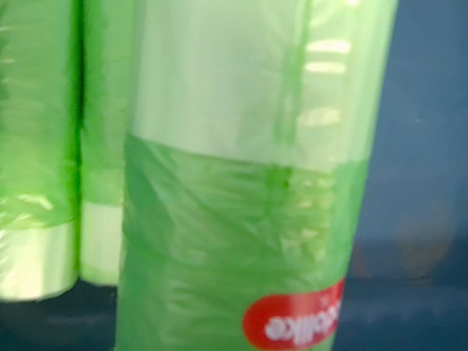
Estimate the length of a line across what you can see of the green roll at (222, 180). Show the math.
True size ≈ 3.9 cm
Edge pixels: (123, 173), (363, 191)
Apparent size = √((363 - 123)² + (191 - 173)²) = 241 px
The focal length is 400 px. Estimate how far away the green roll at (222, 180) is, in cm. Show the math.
Depth = focal length × true size / apparent size = 400 × 3.9 / 241 = 6.5 cm
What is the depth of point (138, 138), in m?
0.065
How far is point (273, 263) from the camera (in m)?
0.061
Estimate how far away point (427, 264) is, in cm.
23.4
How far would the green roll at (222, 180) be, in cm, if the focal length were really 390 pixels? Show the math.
Depth = focal length × true size / apparent size = 390 × 3.9 / 241 = 6.3 cm
